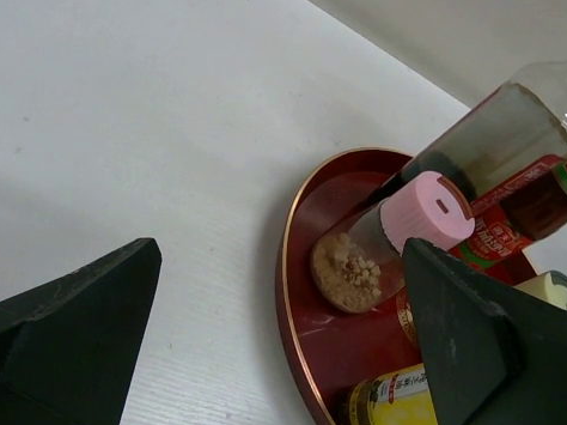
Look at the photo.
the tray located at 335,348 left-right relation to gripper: right
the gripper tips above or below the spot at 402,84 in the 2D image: below
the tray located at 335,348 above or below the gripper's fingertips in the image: below
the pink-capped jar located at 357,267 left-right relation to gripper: right
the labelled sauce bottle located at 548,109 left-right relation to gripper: right
